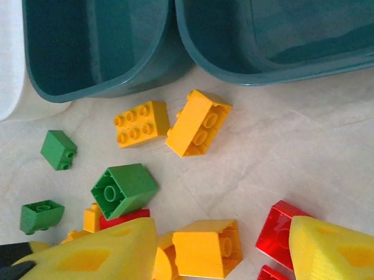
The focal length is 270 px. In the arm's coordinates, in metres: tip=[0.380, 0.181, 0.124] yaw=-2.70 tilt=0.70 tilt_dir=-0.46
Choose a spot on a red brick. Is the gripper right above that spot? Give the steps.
Red brick: at (283, 233)
Spot straight below the gripper: (295, 188)
Gap right in the image ≈ -0.002 m
Gap up in the image ≈ -0.026 m
Image right, in the arm's axes = (cos(yaw), sin(yaw)) = (cos(-2.70), sin(-2.70)) = (-0.904, -0.427)
Image up, in the arm's axes = (-sin(yaw), cos(yaw)) = (0.427, -0.904)
Move = gap right * image right + gap up * image up = -0.002 * (-0.904, -0.427) + (-0.026) * (0.427, -0.904) = (-0.009, 0.024) m
New position = tip + move = (0.380, 0.181) + (-0.009, 0.024) = (0.371, 0.205) m
Distance to move = sqrt((-0.009)^2 + 0.024^2) = 0.026 m
Lined up (within 0.02 m)? 0.026 >= 0.02, so no
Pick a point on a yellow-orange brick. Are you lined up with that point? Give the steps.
Yellow-orange brick: at (207, 248)
Spot straight below the gripper: (295, 188)
Gap right in the image ≈ -0.054 m
Gap up in the image ≈ -0.040 m
Image right, in the arm's axes = (cos(yaw), sin(yaw)) = (cos(-2.70), sin(-2.70)) = (-0.904, -0.427)
Image up, in the arm's axes = (-sin(yaw), cos(yaw)) = (0.427, -0.904)
Move = gap right * image right + gap up * image up = -0.054 * (-0.904, -0.427) + (-0.040) * (0.427, -0.904) = (0.032, 0.059) m
New position = tip + move = (0.380, 0.181) + (0.032, 0.059) = (0.412, 0.240) m
Distance to move = sqrt(0.032^2 + 0.059^2) = 0.067 m
Lined up (within 0.02 m)? 0.067 >= 0.02, so no
